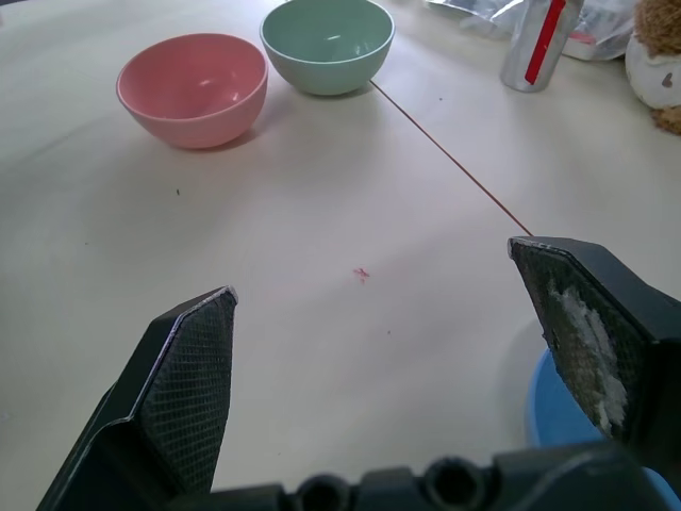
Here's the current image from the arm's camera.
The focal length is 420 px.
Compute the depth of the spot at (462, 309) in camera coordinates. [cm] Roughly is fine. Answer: 29 cm.
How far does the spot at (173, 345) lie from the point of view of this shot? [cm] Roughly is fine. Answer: 7 cm.
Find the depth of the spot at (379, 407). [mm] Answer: 246 mm.
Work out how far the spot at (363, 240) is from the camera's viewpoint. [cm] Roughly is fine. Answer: 32 cm.
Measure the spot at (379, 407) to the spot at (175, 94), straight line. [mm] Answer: 338 mm.
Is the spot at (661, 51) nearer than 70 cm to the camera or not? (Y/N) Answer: Y.
